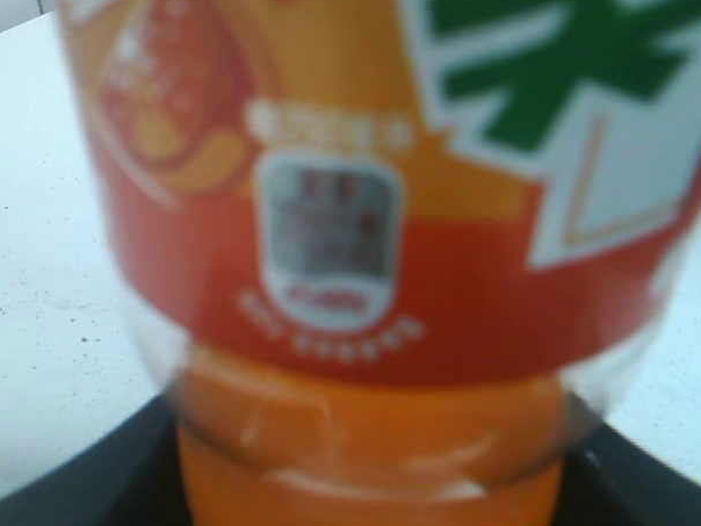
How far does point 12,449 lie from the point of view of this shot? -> around 16.8 cm
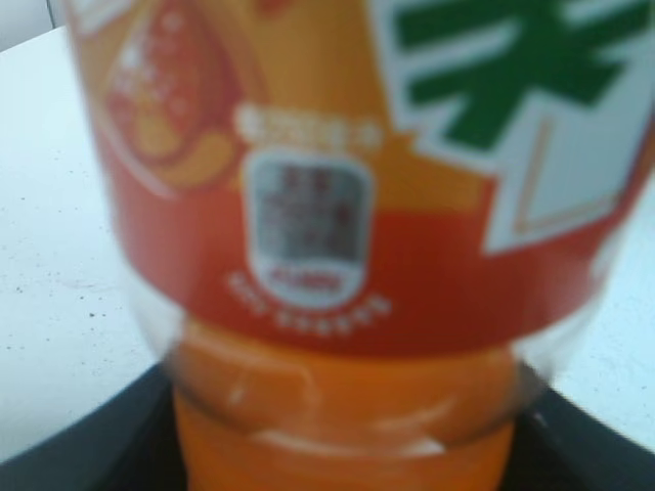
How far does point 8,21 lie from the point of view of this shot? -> around 40.6 cm
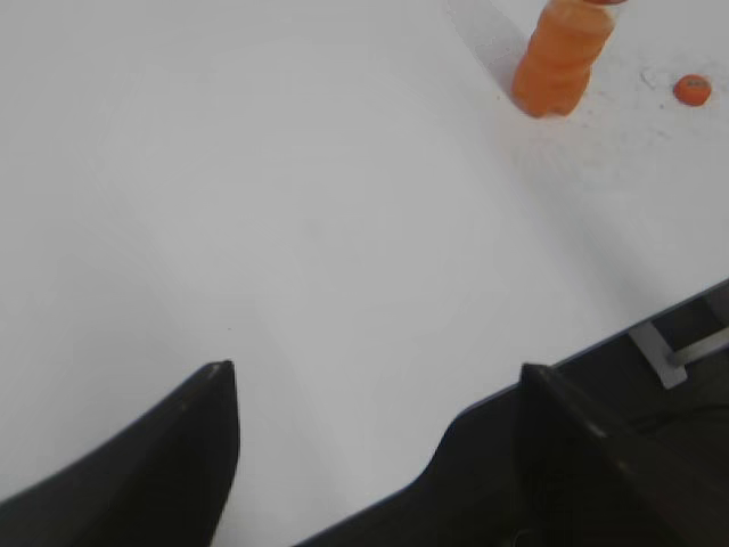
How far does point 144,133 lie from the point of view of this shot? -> around 45.9 cm
